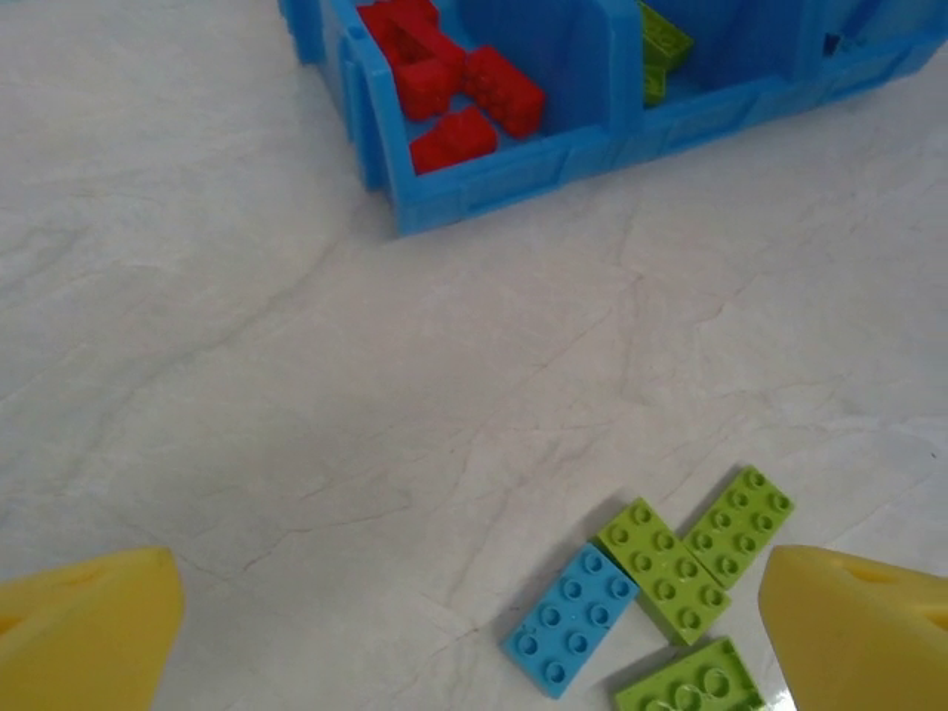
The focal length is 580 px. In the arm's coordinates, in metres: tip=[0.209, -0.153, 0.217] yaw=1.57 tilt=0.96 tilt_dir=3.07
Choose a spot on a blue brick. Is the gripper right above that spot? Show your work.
Blue brick: pixel (560, 633)
Going straight down, the gripper lands at: (423, 641)
Gap right in the image ≈ 0.061 m
Gap up in the image ≈ 0.003 m
Image right, in the arm's axes = (cos(yaw), sin(yaw)) = (cos(1.57), sin(1.57)) = (0.001, 1.000)
Image up, in the arm's axes = (-sin(yaw), cos(yaw)) = (-1.000, 0.001)
Move = gap right * image right + gap up * image up = 0.061 * (0.001, 1.000) + 0.003 * (-1.000, 0.001) = (-0.003, 0.061) m
New position = tip + move = (0.209, -0.153) + (-0.003, 0.061) = (0.206, -0.092) m
Distance to move = sqrt((-0.003)^2 + 0.061^2) = 0.061 m
Lined up (within 0.02 m)? 0.061 >= 0.02, so no
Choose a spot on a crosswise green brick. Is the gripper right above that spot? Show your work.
Crosswise green brick: pixel (708, 680)
Going straight down, the gripper lands at: (423, 641)
Gap right in the image ≈ 0.132 m
Gap up in the image ≈ -0.017 m
Image right, in the arm's axes = (cos(yaw), sin(yaw)) = (cos(1.57), sin(1.57)) = (0.001, 1.000)
Image up, in the arm's axes = (-sin(yaw), cos(yaw)) = (-1.000, 0.001)
Move = gap right * image right + gap up * image up = 0.132 * (0.001, 1.000) + (-0.017) * (-1.000, 0.001) = (0.017, 0.132) m
New position = tip + move = (0.209, -0.153) + (0.017, 0.132) = (0.226, -0.021) m
Distance to move = sqrt(0.017^2 + 0.132^2) = 0.133 m
Lined up (within 0.02 m)? 0.133 >= 0.02, so no
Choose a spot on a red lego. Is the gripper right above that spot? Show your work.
Red lego: pixel (501, 89)
Going straight down, the gripper lands at: (423, 641)
Gap right in the image ≈ 0.043 m
Gap up in the image ≈ 0.342 m
Image right, in the arm's axes = (cos(yaw), sin(yaw)) = (cos(1.57), sin(1.57)) = (0.001, 1.000)
Image up, in the arm's axes = (-sin(yaw), cos(yaw)) = (-1.000, 0.001)
Move = gap right * image right + gap up * image up = 0.043 * (0.001, 1.000) + 0.342 * (-1.000, 0.001) = (-0.342, 0.043) m
New position = tip + move = (0.209, -0.153) + (-0.342, 0.043) = (-0.133, -0.110) m
Distance to move = sqrt((-0.342)^2 + 0.043^2) = 0.345 m
Lined up (within 0.02 m)? 0.345 >= 0.02, so no
